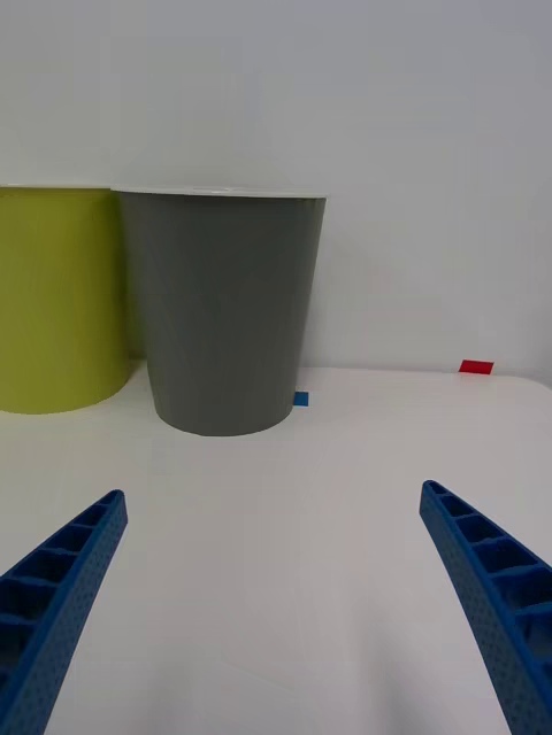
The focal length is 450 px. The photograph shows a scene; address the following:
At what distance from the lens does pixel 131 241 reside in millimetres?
400

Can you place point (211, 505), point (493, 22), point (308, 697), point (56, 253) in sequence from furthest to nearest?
point (493, 22) → point (56, 253) → point (211, 505) → point (308, 697)

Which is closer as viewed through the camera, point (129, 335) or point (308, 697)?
point (308, 697)

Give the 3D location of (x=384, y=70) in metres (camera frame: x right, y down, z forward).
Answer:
(0.125, -0.332, 0.493)

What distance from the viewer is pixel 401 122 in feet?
1.687

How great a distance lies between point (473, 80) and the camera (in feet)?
1.625

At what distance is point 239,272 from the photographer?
1.243 feet

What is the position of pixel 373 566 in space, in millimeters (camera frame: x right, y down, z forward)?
(69, 133, 304)

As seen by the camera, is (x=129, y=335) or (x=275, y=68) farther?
(x=129, y=335)

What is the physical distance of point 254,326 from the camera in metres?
0.409

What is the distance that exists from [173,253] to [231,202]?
6.5 centimetres

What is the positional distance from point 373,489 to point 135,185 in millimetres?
447

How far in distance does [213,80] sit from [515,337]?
0.505 metres

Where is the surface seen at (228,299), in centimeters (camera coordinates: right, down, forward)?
(-3.7, -6.2, 38.9)

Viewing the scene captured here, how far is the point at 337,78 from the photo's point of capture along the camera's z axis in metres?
0.497

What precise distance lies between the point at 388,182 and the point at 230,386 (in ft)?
1.056

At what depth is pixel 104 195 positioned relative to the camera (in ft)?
1.407

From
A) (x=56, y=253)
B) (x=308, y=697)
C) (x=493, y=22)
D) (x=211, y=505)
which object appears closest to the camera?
(x=308, y=697)

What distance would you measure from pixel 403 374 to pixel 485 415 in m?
0.131

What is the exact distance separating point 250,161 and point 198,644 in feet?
1.623

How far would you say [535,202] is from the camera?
549mm

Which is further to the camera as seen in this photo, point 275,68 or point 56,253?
point 275,68

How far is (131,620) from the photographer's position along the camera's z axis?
259mm
